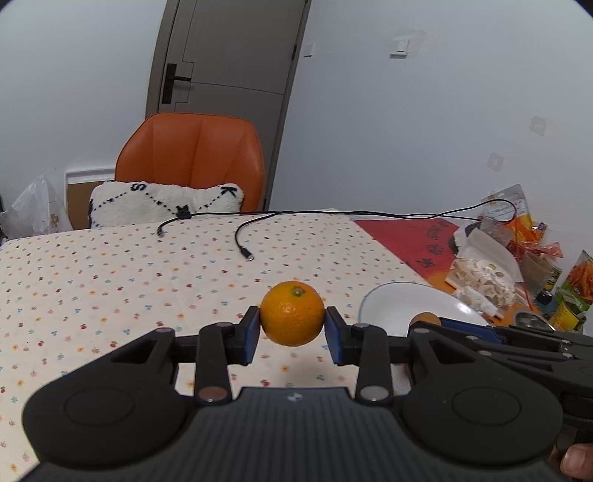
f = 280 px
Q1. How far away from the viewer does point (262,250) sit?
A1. around 432 millimetres

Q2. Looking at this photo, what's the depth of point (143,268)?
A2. around 328 millimetres

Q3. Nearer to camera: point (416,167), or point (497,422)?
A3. point (497,422)

